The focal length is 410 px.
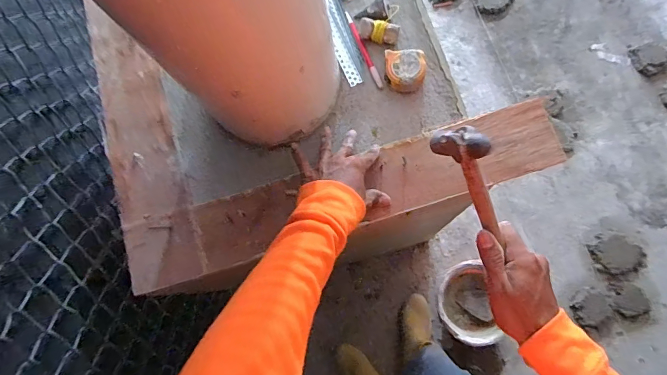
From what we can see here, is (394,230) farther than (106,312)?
Yes

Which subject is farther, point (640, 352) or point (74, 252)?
point (640, 352)

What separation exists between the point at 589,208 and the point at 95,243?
56.90 inches

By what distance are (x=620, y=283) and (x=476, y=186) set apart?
122.1 cm

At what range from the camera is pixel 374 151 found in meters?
0.61

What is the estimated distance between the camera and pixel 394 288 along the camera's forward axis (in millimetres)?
1379

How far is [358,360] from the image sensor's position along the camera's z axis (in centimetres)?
124.0

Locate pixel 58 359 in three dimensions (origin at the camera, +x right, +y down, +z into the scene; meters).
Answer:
(-0.393, 0.247, 0.612)

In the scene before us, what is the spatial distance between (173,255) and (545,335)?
50.7cm

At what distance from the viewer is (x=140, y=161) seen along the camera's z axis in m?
0.66

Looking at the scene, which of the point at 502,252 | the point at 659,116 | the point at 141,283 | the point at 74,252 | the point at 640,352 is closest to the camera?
the point at 502,252

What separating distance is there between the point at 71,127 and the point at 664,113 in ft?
5.95

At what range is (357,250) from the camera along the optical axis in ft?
4.47

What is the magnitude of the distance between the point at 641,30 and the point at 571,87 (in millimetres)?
356

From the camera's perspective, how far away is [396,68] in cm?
62.4

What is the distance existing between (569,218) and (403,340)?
2.330 feet

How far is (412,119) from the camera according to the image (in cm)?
64.0

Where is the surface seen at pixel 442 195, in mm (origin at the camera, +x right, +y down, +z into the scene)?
(166, 13, 606)

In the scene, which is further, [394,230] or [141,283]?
[394,230]

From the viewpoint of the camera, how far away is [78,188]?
77.6 centimetres

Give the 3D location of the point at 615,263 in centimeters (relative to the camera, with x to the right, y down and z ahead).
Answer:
(93.7, 25.3, 130.0)

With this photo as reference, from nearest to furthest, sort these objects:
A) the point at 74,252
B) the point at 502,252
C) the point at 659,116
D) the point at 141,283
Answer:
the point at 502,252 → the point at 141,283 → the point at 74,252 → the point at 659,116

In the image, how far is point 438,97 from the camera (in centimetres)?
64.3
